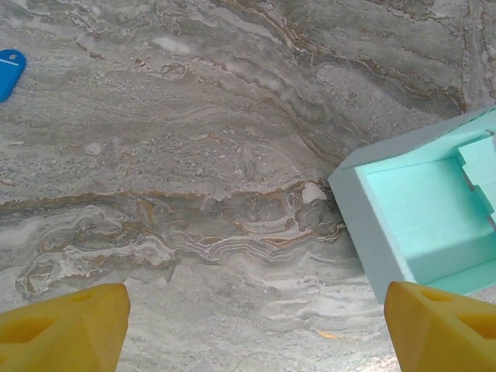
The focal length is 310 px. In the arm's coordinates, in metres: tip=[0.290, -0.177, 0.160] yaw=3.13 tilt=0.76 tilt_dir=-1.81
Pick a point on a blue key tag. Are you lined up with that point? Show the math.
Blue key tag: at (12, 60)
Spot straight below the gripper: (217, 287)
Offset right in the picture ≈ -0.168 m
Offset up in the picture ≈ 0.171 m
Picture right, in the arm's axes = (cos(yaw), sin(yaw)) = (cos(3.13), sin(3.13)) = (-1.000, 0.012)
Picture up, in the arm's axes = (-sin(yaw), cos(yaw)) = (-0.012, -1.000)
Move = offset right × picture right + offset up × picture up = -0.168 × (-1.000, 0.012) + 0.171 × (-0.012, -1.000) = (0.166, -0.173) m
Goal = tip + move = (0.290, -0.177) + (0.166, -0.173) = (0.456, -0.350) m
Distance to move = √(0.166² + (-0.173)²) = 0.240 m
Lined up (within 0.02 m)? 0.240 ≥ 0.02, so no
